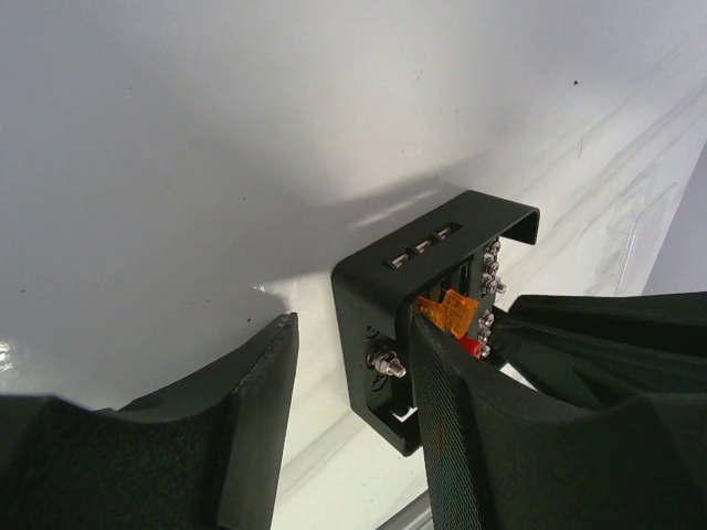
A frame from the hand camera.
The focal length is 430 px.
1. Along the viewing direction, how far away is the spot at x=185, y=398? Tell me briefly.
Depth: 7.7 centimeters.
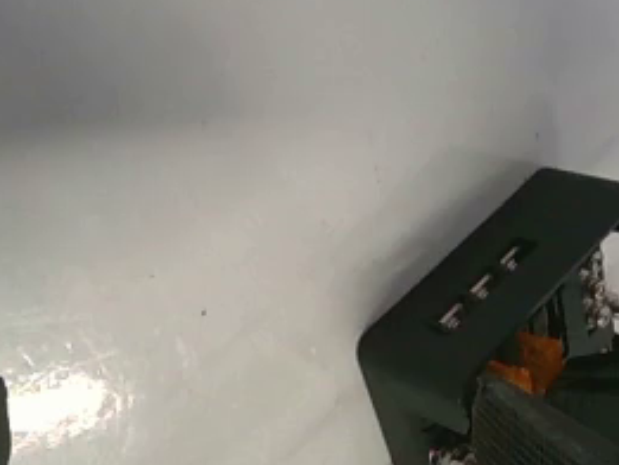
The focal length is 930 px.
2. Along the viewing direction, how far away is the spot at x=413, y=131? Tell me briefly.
Depth: 22.8 centimeters.
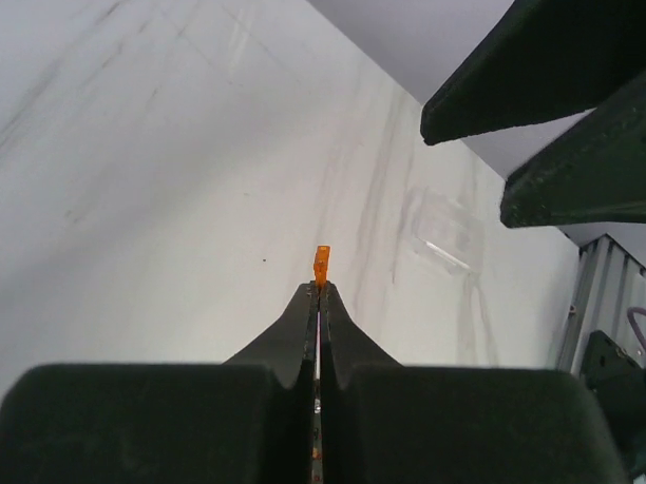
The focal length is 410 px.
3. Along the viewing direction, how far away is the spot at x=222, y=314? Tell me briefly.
Depth: 30.7 centimeters.
